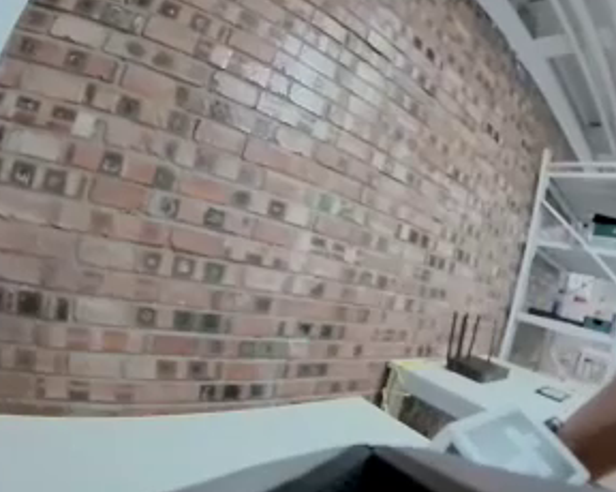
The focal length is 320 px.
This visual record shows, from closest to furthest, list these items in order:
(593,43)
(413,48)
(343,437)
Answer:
(343,437) < (413,48) < (593,43)

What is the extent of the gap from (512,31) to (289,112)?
1430 millimetres

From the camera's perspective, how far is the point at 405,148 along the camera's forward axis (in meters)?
1.039

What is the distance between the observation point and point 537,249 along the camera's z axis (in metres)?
1.588

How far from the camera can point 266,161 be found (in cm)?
79.8

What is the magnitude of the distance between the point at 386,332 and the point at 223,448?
2.517ft

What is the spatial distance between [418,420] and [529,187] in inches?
55.43

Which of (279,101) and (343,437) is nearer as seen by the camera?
(343,437)

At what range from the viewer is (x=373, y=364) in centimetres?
103.8

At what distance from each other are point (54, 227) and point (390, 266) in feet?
3.011

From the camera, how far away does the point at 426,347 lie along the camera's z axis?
3.914 ft

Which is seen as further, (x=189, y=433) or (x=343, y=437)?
(x=343, y=437)

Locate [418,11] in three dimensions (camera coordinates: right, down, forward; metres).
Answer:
(0.372, -0.867, 1.019)

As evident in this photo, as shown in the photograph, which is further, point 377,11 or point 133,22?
point 377,11

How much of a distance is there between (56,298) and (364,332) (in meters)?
0.839

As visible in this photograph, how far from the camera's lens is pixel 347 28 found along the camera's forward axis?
87.6 centimetres

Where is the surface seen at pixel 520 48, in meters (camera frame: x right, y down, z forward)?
(1.087, -1.101, 1.392)

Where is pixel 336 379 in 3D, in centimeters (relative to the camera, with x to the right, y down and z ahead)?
(8.6, 42.1, 95.6)

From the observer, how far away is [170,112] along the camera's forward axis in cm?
67.4

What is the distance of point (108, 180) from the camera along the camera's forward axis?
2.038 feet

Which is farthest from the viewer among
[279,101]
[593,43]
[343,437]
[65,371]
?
[593,43]

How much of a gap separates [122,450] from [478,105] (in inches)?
62.69

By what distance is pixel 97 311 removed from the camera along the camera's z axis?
617mm
